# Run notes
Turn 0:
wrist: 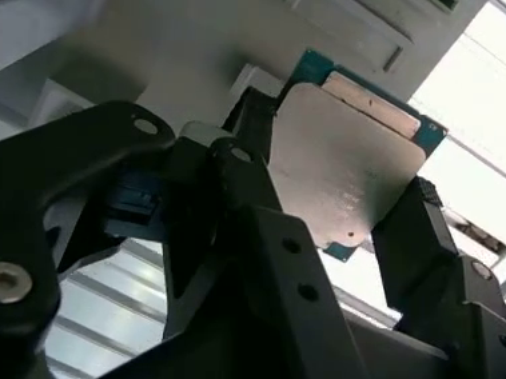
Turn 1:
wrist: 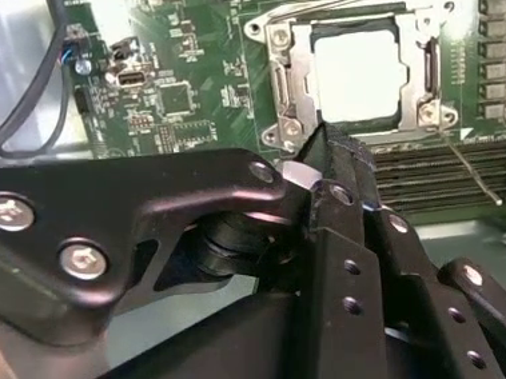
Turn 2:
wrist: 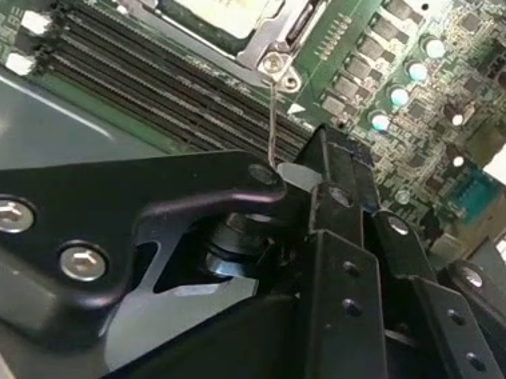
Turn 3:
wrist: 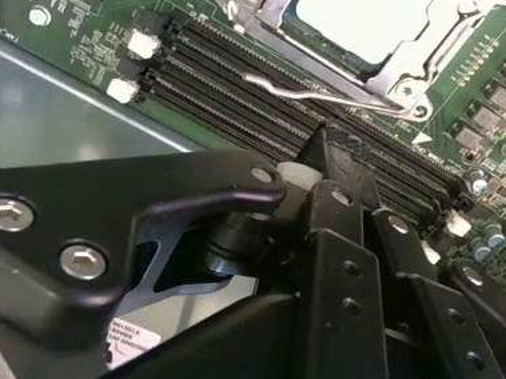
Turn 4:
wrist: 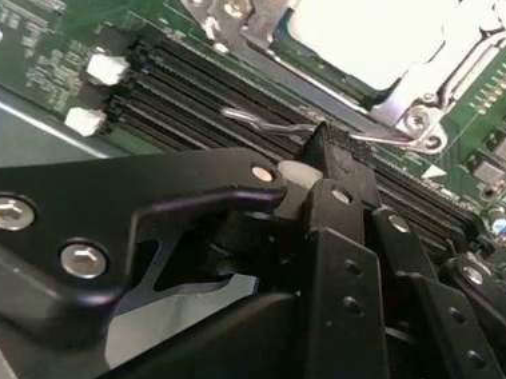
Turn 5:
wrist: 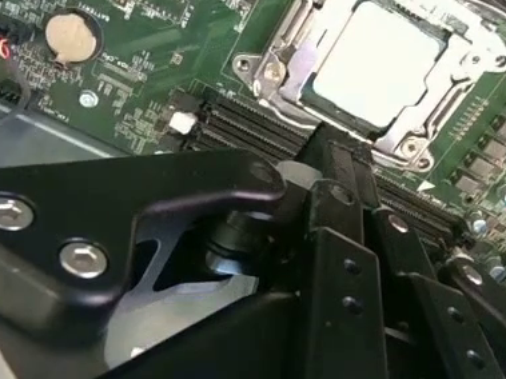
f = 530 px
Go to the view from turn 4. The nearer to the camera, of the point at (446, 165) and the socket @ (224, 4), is the socket @ (224, 4).
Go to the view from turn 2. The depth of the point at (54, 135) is 24.7 cm.
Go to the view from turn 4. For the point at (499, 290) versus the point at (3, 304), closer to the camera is the point at (3, 304).
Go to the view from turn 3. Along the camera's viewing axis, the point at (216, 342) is 7.6 cm out.
